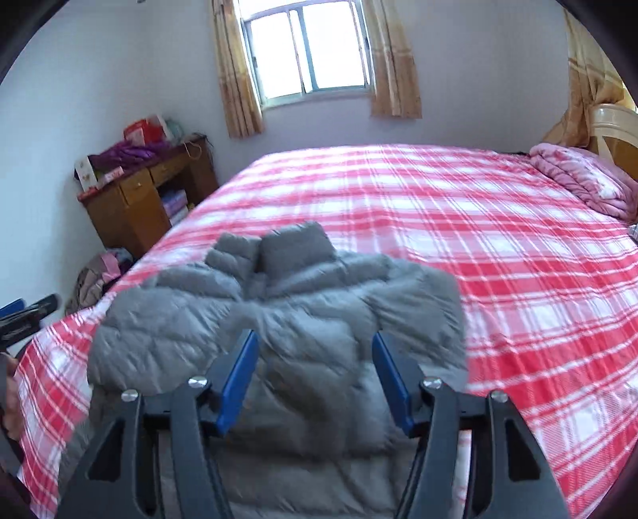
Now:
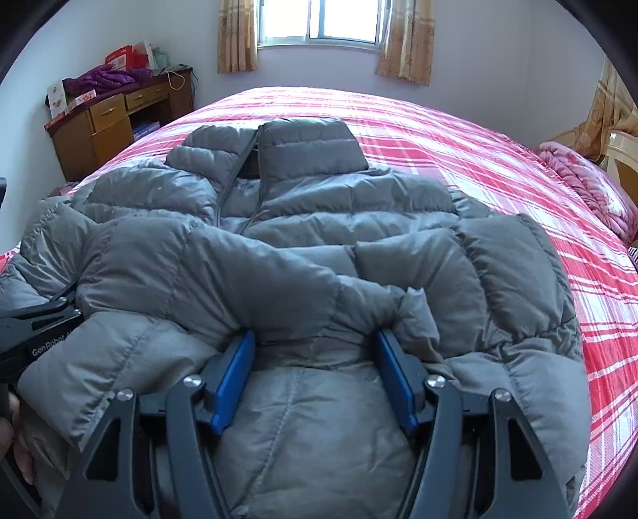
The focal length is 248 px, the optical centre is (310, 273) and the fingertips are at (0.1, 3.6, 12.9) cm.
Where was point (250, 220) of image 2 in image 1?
[261, 302]
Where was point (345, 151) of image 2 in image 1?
[314, 248]
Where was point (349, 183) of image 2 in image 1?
[311, 274]
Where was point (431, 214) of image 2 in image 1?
[362, 285]
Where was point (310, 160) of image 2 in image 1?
[293, 259]
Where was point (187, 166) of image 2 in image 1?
[220, 267]
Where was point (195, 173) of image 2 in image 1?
[226, 272]
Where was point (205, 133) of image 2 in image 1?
[228, 241]
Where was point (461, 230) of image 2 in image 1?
[371, 296]
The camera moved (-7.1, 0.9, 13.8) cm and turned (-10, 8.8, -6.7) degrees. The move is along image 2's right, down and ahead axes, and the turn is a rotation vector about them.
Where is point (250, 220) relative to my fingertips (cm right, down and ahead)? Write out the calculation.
Match in image 1: (261, 302)
Lens distortion: small
Without the rotation = (261, 302) rotated by (10, -8.8, 6.7) degrees = (219, 250)
Parallax in x = 219 - 250 = -31 px
Pixels from centre = 219 - 310 = -91 px
Depth = (focal length * move right - pixels from centre * move ahead) / parallax = (248 * (-7.1) - (-91) * 13.8) / (-31) = (-1760.8 - (-1255.8)) / (-31) = -505 / (-31) = 16.3 cm
Right of the camera ~ -4.0 cm
Down from the camera ~ -3.6 cm
Offset = (right, down, depth) - fingertips = (-4.0, -3.6, 16.3) - (0.1, 3.6, 12.9) = (-4.1, -7.2, 3.4) cm
Between the fingers? no
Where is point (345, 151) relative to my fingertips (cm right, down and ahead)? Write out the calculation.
Match in image 1: (314, 248)
Lens distortion: small
Without the rotation = (314, 248) rotated by (10, -8.8, 6.7) degrees = (281, 201)
Parallax in x = 281 - 345 = -64 px
Pixels from centre = 281 - 310 = -29 px
Depth = (focal length * move right - pixels from centre * move ahead) / parallax = (248 * (-7.1) - (-29) * 13.8) / (-64) = (-1760.8 - (-400.2)) / (-64) = -1360.6 / (-64) = 21.3 cm
Right of the camera ~ 3.4 cm
Down from the camera ~ -11.6 cm
Offset = (right, down, depth) - fingertips = (3.4, -11.6, 21.3) - (0.1, 3.6, 12.9) = (3.3, -15.2, 8.4) cm
Between the fingers? no
